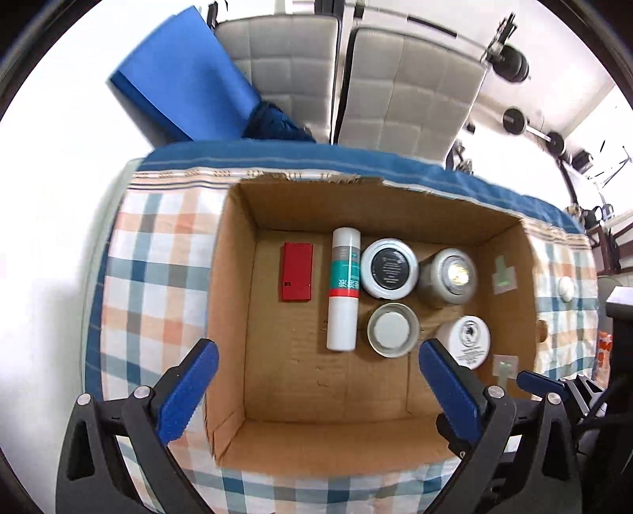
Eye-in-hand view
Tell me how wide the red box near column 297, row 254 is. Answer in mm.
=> Best guess: 37mm.
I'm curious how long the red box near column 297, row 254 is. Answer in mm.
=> That's around 73mm.
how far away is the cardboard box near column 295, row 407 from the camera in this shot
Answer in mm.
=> 263mm from the camera.
